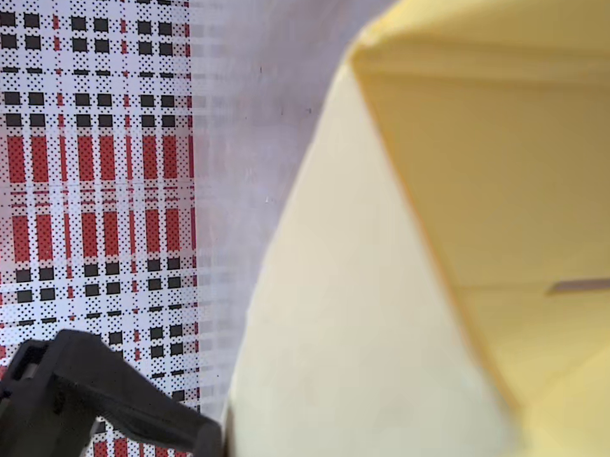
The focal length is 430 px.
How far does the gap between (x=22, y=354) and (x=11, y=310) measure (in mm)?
550

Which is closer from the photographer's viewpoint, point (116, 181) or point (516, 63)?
point (516, 63)

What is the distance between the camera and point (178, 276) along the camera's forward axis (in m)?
0.709

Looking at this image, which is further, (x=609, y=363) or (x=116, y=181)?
(x=116, y=181)

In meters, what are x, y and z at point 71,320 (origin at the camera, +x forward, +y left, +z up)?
(0.639, 0.377, -0.139)

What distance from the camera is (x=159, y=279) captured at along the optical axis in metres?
0.696

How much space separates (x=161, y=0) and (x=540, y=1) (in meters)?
0.733

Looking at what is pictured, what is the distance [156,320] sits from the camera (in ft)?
2.298

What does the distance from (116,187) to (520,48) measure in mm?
683

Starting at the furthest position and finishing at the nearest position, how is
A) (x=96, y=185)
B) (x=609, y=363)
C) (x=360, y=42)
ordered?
1. (x=96, y=185)
2. (x=609, y=363)
3. (x=360, y=42)

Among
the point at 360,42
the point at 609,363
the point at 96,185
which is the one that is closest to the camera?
the point at 360,42

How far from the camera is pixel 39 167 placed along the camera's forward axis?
0.596 metres

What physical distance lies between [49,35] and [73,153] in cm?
17.2

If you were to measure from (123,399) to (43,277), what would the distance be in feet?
1.859

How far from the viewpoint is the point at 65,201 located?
61.7 cm

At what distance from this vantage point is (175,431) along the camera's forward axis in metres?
0.162

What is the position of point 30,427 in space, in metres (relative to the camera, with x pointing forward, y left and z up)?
(0.149, 0.104, -0.071)

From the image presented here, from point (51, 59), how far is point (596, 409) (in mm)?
711

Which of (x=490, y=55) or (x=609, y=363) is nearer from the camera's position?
(x=490, y=55)

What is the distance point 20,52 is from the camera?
56.8 centimetres

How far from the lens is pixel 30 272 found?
0.605m

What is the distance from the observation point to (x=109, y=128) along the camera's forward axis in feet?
2.087

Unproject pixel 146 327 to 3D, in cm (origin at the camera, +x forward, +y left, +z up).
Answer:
(69.5, 27.0, -15.7)
